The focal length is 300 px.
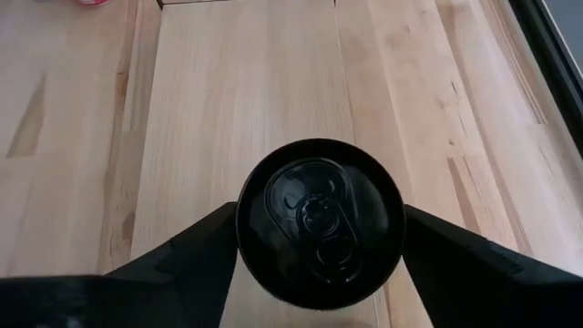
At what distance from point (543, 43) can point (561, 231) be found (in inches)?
8.72

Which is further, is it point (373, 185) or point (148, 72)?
point (148, 72)

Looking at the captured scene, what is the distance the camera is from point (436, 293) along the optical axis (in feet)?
0.267

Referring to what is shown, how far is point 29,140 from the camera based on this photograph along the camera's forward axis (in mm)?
332

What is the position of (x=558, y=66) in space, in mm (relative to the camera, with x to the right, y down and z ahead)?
(297, -111, 332)

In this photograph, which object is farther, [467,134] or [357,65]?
[357,65]

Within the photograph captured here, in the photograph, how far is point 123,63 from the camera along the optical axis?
1.201 ft

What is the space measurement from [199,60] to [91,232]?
206mm

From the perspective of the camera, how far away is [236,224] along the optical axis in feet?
0.309

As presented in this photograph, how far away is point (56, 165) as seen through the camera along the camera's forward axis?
1.051 feet

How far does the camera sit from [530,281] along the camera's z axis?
2.22 inches

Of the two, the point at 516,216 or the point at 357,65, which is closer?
the point at 516,216

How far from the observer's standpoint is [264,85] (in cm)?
29.7

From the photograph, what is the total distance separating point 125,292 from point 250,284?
20.5cm

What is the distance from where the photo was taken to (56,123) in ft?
1.110

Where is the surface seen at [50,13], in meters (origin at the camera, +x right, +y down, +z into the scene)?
(-0.336, -0.205, 0.398)

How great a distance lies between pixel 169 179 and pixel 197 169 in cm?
2.6
